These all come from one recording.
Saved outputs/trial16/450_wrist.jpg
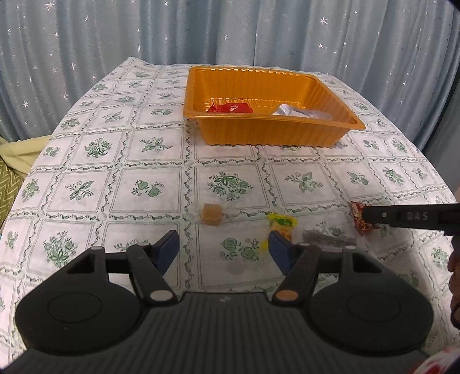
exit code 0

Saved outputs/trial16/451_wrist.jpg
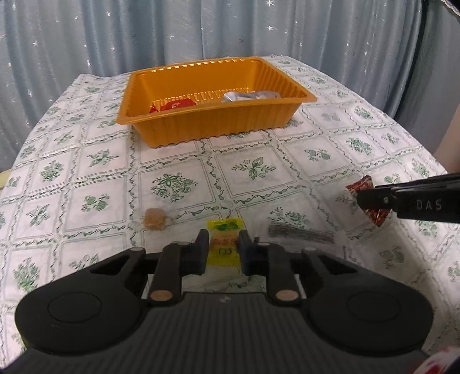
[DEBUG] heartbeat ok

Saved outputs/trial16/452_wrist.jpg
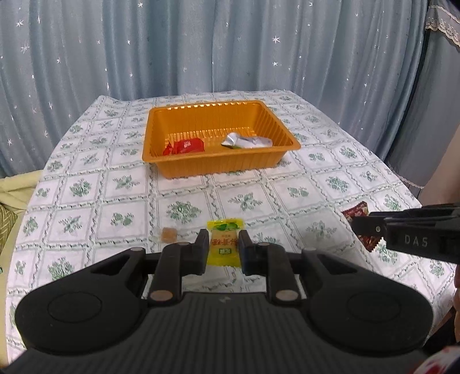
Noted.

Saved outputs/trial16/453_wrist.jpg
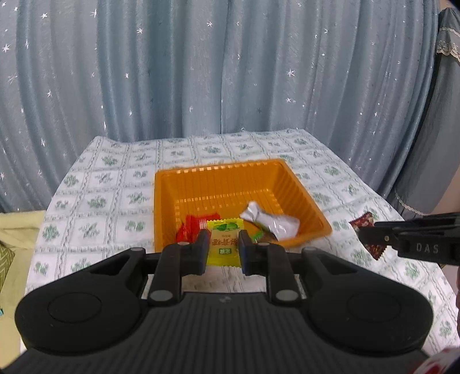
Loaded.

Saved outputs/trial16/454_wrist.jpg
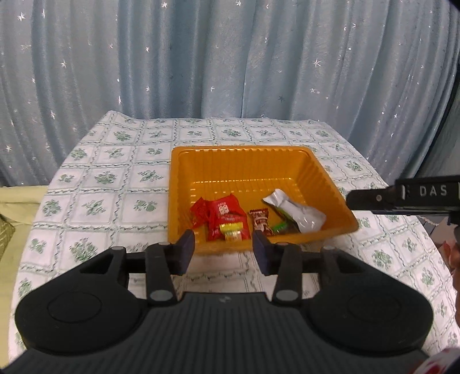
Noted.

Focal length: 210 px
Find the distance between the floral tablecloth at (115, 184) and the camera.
about 38.3 centimetres

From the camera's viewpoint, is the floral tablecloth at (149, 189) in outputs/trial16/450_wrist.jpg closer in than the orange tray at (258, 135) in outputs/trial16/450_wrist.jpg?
yes

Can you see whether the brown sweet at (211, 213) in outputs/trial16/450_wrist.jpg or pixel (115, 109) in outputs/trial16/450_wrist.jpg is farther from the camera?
pixel (115, 109) in outputs/trial16/450_wrist.jpg

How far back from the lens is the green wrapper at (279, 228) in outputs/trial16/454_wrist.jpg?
about 33.6 centimetres

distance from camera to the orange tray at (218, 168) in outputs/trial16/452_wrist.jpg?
about 38.3 centimetres

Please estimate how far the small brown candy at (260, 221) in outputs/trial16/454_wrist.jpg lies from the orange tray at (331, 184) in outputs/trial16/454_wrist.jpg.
about 13.9 centimetres

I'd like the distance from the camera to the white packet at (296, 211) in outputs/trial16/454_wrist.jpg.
about 33.4 centimetres

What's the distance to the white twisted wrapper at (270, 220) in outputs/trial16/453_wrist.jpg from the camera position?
about 37.2 centimetres

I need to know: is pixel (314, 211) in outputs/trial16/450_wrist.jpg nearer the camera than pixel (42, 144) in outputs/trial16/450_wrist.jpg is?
yes

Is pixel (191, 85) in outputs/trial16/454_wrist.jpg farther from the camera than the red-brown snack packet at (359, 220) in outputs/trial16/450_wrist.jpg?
yes

